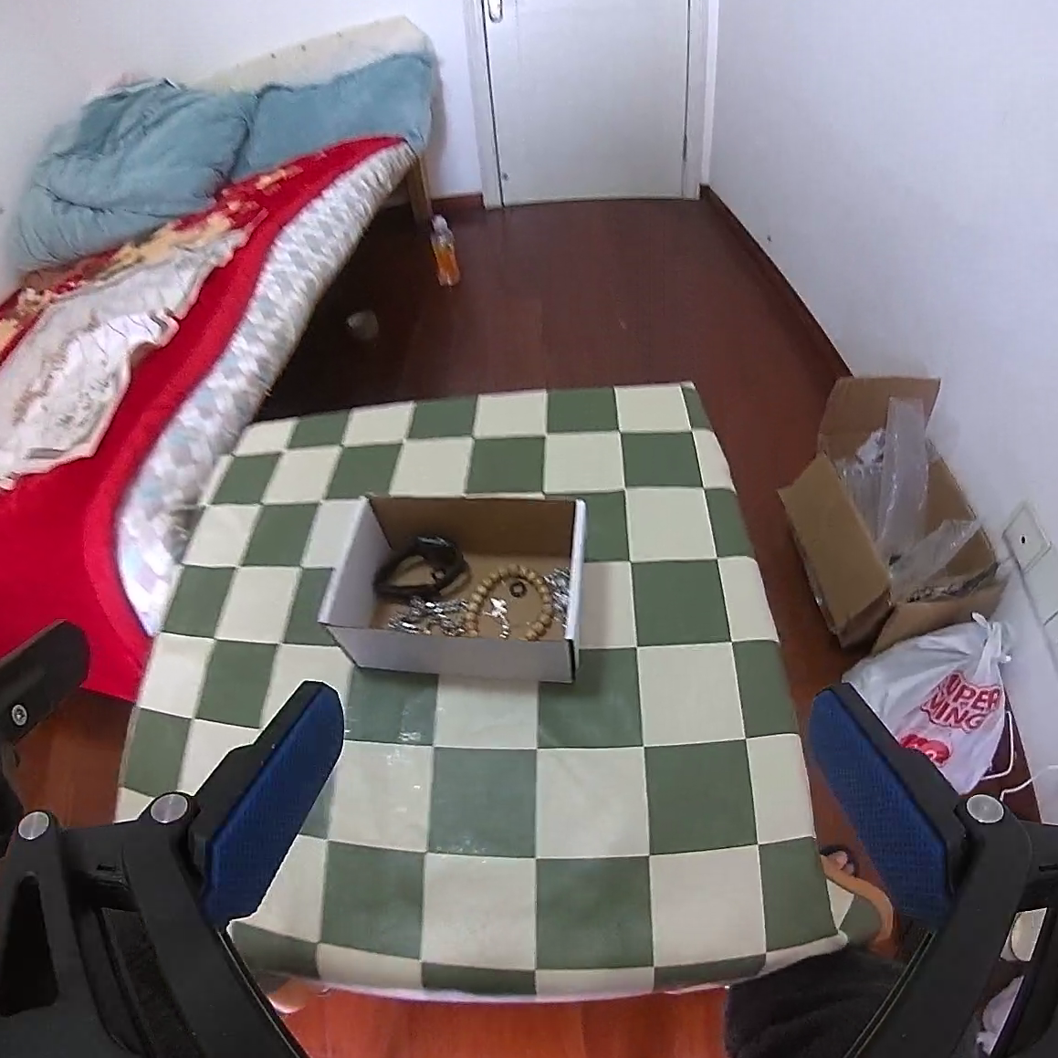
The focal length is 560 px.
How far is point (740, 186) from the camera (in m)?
1.76
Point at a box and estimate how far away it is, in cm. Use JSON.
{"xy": [540, 534], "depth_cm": 46.6}
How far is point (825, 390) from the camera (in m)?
1.34
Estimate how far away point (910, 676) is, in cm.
69.8
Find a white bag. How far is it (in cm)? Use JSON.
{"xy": [936, 690], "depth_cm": 65.0}
